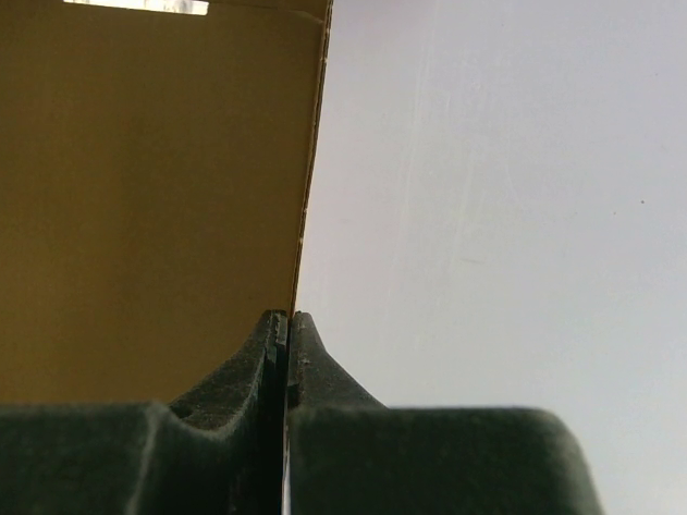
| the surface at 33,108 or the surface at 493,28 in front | surface at 33,108 |
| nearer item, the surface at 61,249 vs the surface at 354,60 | surface at 61,249 |
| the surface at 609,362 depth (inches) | 22.9 |
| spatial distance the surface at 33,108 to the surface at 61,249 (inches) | 1.9 |
